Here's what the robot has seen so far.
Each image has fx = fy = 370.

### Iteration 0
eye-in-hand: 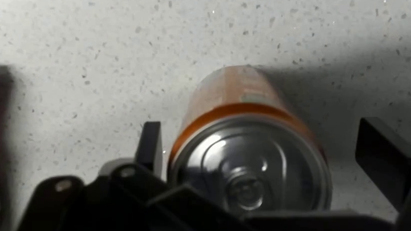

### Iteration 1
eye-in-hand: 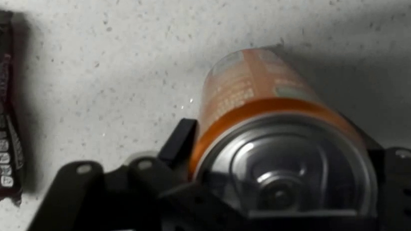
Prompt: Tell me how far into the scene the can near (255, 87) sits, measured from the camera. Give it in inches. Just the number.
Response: 5

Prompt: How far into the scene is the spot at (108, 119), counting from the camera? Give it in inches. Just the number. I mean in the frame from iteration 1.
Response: 9

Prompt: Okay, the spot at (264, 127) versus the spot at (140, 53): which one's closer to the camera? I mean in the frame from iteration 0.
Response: spot at (264, 127)

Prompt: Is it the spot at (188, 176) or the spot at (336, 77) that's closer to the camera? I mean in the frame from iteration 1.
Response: spot at (188, 176)

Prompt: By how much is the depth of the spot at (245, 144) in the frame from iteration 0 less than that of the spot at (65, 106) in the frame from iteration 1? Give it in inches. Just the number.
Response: 4

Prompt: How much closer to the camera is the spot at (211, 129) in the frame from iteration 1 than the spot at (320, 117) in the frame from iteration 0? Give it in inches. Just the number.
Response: 4

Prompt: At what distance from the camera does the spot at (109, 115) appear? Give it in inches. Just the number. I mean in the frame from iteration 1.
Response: 9

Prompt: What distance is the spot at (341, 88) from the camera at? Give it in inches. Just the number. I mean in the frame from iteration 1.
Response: 9

